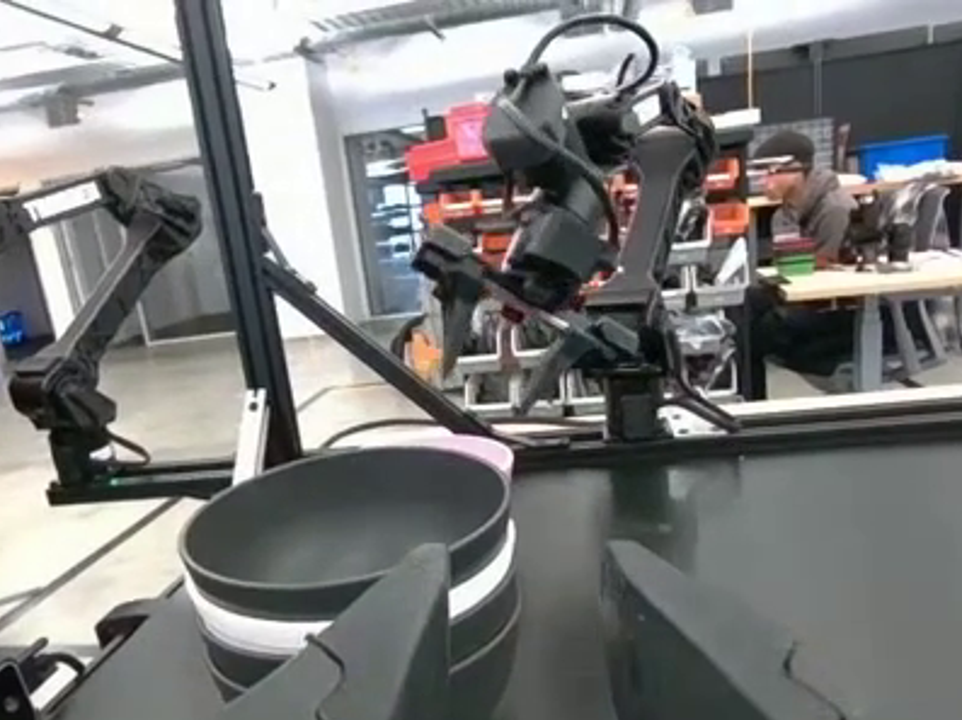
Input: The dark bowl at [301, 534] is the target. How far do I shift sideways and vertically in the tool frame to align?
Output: left: 88 mm / down: 139 mm
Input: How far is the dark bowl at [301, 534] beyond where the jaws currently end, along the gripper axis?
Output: 279 mm
